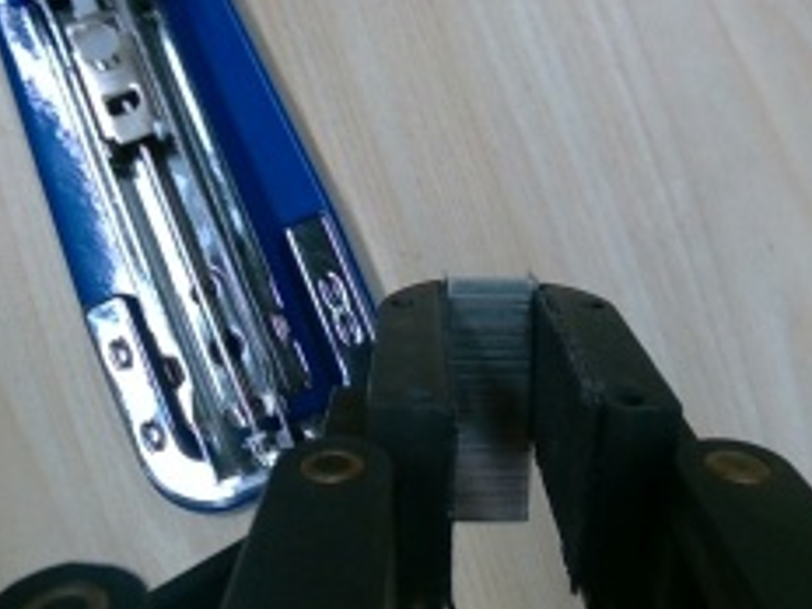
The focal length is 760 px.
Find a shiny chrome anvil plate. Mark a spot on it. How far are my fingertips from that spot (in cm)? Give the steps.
Where the fingertips would meet: pixel (486, 345), depth: about 11.2 cm
Shiny chrome anvil plate: pixel (222, 299), depth: about 15.2 cm
Forward = object depth - fingertip depth = 15.2 - 11.2 = 4.0 cm
Right of the fingertips: about -4.9 cm
Down from the fingertips: about -0.7 cm
Distance = sqrt(forward^2 + right^2 + down^2) = sqrt(4.0^2 + (-4.9)^2 + (-0.7)^2) = 6.4 cm
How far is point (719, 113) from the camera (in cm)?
18.1
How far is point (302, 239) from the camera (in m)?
0.158
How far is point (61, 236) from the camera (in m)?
0.158
